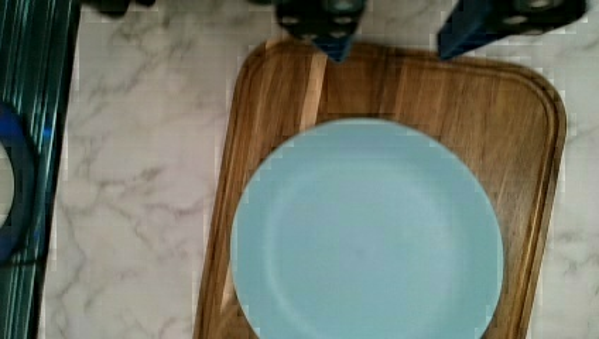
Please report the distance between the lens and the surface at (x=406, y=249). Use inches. 16.4 in
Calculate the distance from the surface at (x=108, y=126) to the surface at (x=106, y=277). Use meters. 0.173 m
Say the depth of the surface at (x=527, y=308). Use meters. 0.405 m
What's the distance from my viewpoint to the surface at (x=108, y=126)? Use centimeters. 49.8 cm
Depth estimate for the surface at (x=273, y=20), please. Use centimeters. 45.5 cm
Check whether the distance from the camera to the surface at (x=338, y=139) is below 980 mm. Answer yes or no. yes
